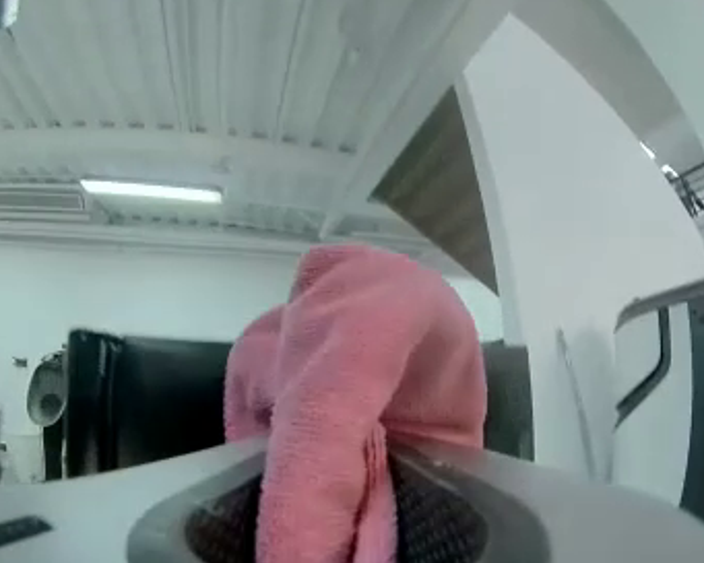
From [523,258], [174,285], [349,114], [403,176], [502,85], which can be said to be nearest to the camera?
[523,258]

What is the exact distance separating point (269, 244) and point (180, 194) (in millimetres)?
1209

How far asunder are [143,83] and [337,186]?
1.82m

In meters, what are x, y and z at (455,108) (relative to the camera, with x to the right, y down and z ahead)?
(0.670, -1.112, 1.804)

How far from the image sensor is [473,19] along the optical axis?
1144mm

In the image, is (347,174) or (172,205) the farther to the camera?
(172,205)

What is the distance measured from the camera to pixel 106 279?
2.99m

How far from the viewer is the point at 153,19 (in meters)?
1.19

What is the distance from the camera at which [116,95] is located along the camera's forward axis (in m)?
1.63

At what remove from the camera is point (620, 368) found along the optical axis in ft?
3.18

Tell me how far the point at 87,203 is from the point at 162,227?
88.7 cm

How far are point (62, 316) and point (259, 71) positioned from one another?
3.35m

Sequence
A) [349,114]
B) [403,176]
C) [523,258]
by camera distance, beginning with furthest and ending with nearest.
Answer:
[403,176], [349,114], [523,258]

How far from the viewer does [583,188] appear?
61.14 inches

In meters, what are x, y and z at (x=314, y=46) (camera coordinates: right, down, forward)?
(-0.204, -1.359, 1.534)

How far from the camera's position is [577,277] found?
130.1 centimetres

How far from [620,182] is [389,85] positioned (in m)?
1.80

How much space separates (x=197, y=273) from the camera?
3.39m

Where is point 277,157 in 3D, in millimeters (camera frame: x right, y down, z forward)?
(-578, -973, 2298)

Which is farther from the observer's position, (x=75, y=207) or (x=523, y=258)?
(x=75, y=207)

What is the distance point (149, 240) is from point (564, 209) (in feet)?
11.89

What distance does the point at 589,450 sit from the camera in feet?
3.44

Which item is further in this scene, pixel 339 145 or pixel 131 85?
pixel 339 145
